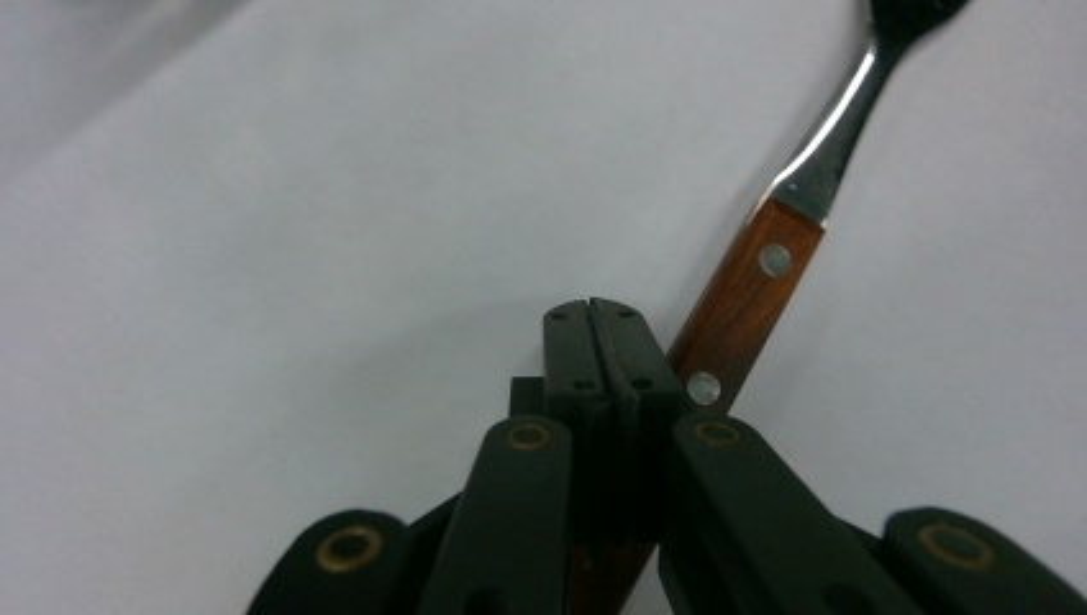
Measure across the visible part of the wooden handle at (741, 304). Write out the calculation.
Real span ≈ 1.4 cm
Edges: (708, 286), (773, 322)
Span in pixels = √((773 − 708)² + (322 − 286)²) = 74 px
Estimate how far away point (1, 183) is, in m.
0.116
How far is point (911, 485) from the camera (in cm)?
11.0
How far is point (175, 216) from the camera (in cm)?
11.5
